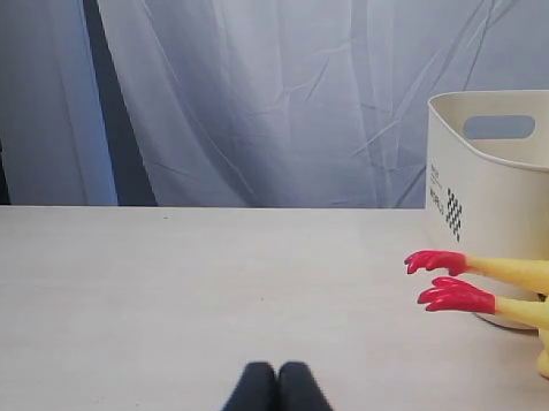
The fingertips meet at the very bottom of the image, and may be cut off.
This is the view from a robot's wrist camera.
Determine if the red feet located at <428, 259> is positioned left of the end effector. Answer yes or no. No
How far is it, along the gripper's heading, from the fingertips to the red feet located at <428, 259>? 26.4 cm
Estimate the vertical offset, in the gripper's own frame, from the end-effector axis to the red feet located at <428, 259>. 7.2 cm down
